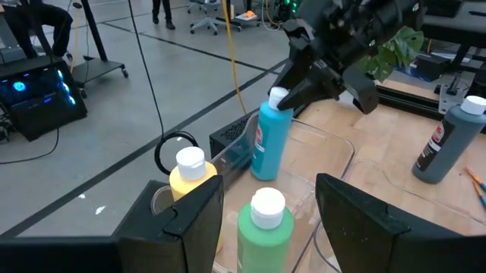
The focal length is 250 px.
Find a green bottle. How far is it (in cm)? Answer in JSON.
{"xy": [266, 219], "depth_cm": 19.2}
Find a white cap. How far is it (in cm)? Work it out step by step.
Location: (269, 199)
Edge pixels: (268, 187), (268, 228)
Size in pixels = 228 - 187 = 41 px
Physical size ≈ 3.2 cm
Depth = focal length × physical size / size in pixels = 250 × 3.2 / 41 = 19.5 cm
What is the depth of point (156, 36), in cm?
400.9
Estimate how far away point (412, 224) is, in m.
0.061
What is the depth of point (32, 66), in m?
1.791
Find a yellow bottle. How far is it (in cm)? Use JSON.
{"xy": [194, 170], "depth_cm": 23.4}
